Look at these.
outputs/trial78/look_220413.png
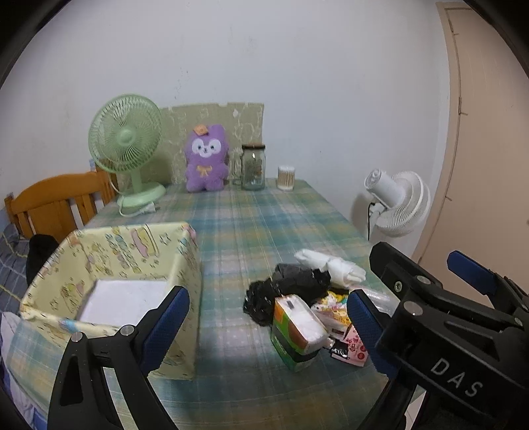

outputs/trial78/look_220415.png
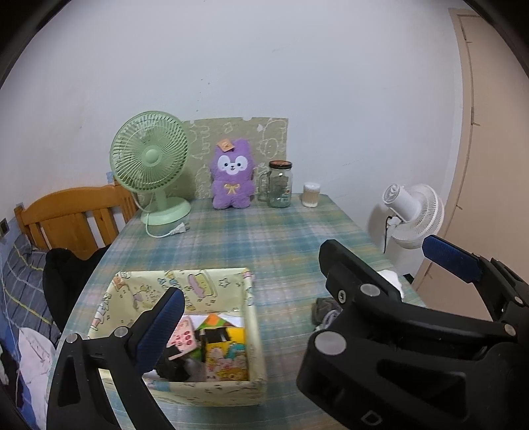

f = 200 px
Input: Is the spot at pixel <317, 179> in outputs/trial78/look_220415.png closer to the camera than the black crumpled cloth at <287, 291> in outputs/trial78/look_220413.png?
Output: No
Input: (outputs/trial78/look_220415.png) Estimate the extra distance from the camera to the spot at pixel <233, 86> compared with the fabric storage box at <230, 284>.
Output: 0.271 m
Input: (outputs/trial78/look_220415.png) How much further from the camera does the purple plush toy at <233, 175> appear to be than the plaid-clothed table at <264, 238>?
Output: 0.097 m
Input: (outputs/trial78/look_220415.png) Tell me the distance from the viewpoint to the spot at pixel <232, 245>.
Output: 0.473 m
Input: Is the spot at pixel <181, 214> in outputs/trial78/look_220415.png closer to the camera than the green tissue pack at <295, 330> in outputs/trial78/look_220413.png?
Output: No
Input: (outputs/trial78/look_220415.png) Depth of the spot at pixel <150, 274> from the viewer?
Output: 0.240 m
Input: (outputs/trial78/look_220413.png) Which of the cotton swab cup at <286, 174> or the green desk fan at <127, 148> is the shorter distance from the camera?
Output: The green desk fan
